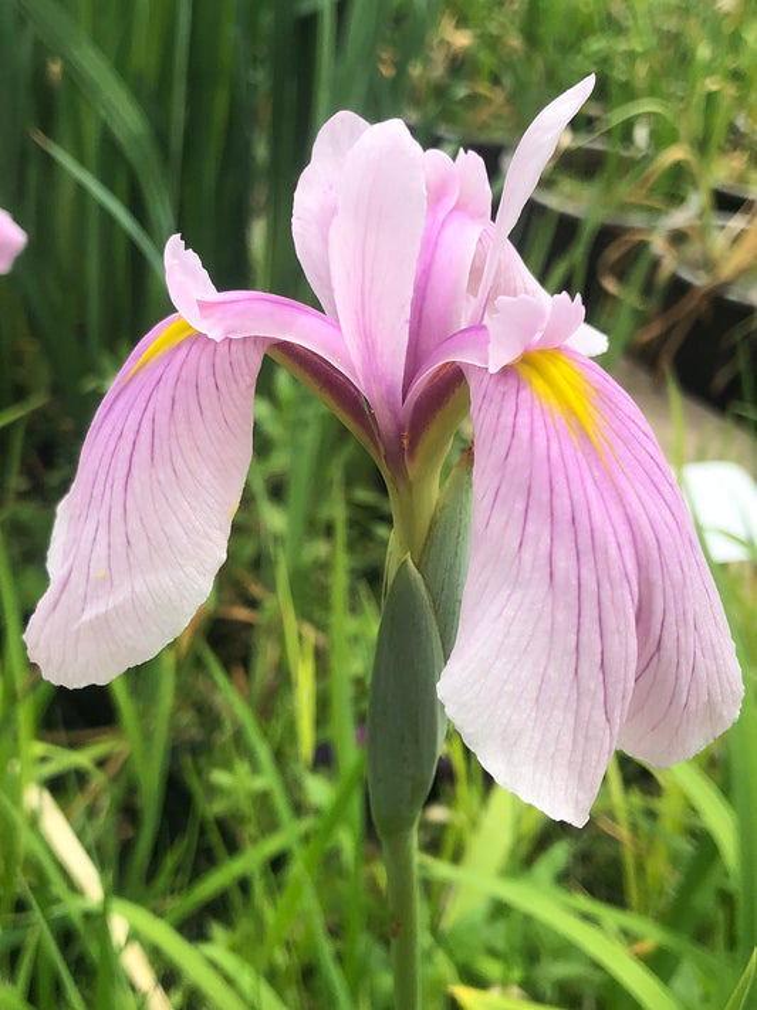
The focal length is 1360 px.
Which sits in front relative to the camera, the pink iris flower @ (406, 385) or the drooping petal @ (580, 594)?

The drooping petal is closest.

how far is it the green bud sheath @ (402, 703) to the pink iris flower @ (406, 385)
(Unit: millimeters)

Around 57 millimeters.

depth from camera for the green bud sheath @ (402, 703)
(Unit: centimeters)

It's 23.8 centimeters away.

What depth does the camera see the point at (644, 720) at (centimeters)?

Roughly 22.3 centimeters.

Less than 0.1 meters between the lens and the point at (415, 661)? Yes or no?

no

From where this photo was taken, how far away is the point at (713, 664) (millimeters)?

Roughly 221 millimeters from the viewpoint.

